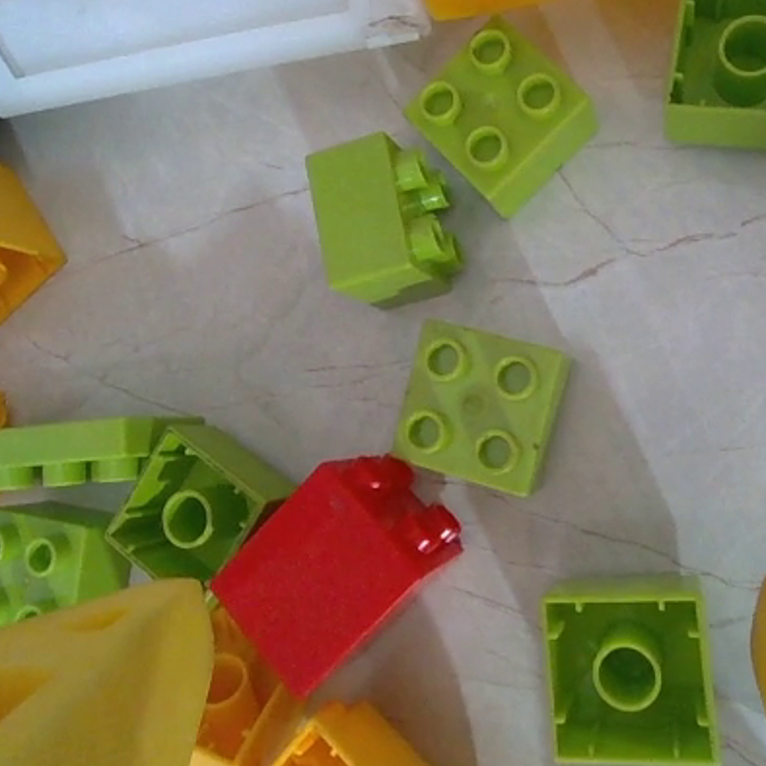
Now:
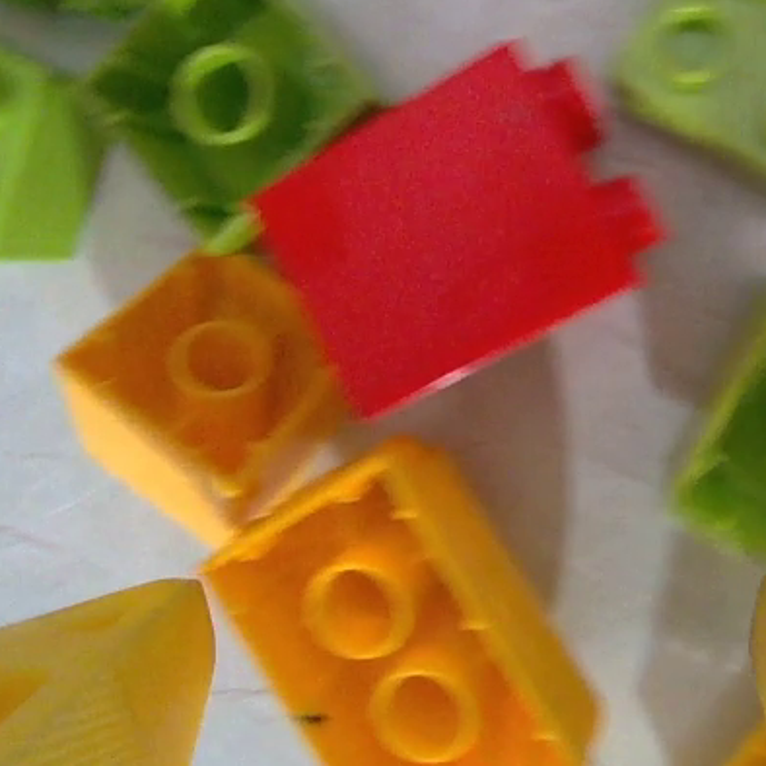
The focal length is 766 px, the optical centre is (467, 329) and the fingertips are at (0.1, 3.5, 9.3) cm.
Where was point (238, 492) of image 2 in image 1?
out of view
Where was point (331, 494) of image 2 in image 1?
[290, 752]
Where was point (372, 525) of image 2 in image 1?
out of view
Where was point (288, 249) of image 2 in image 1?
[239, 608]
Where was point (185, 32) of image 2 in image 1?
[160, 486]
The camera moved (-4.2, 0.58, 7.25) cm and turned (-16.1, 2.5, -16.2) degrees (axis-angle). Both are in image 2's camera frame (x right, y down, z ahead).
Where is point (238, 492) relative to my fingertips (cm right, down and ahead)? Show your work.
Same point in image 1: out of view, so can't triangulate
Estimated depth ≈ 10.1 cm
Right of the camera = (x - centre x) × depth / focal length = (238 - 467) × 10.1 / 766 = -3.0 cm
Down from the camera = (y - centre y) × depth / focal length = (492 - 329) × 10.1 / 766 = 2.1 cm
From the fingertips = (right, down, depth) - fingertips = (-3.0, 2.1, 10.1) - (0.1, 3.5, 9.3) = (-3.1, -1.4, 0.8) cm
Between the fingers? maybe
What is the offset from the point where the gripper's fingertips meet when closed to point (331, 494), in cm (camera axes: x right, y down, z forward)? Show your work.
Same point in image 1: (290, 752)
Lens distortion: small
Without the rotation = (290, 752) rotated by (16.1, -2.5, 16.2) degrees = (199, 447)
Disparity in x = 199 - 331 = -132 px
Pixels from centre = 199 - 467 = -268 px
Depth = (focal length × move right - pixels from centre × move ahead) / disparity = (766 × (-4.2) - (-268) × 7.25) / (-132) = (-3217.2 - (-1943)) / (-132) = -1274.2 / (-132) = 9.7 cm
Right of the camera = (x - centre x) × depth / focal length = (331 - 467) × 9.7 / 766 = -1.7 cm
Down from the camera = (y - centre y) × depth / focal length = (494 - 329) × 9.7 / 766 = 2.1 cm
From the fingertips = (right, down, depth) - fingertips = (-1.7, 2.1, 9.7) - (0.1, 3.5, 9.3) = (-1.8, -1.4, 0.4) cm
Between the fingers? maybe
